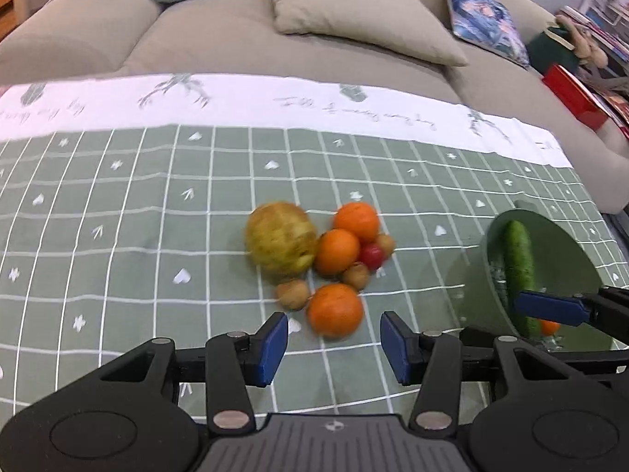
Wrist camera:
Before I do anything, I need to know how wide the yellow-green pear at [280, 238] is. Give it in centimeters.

6.8 cm

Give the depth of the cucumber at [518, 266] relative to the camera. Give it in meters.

0.326 m

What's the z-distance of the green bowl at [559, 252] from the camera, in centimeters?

35.5 cm

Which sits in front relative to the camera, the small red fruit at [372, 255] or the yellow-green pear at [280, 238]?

The yellow-green pear

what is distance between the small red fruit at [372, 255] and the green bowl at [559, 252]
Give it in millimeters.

241 mm

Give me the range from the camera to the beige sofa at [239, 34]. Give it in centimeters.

59.2 cm

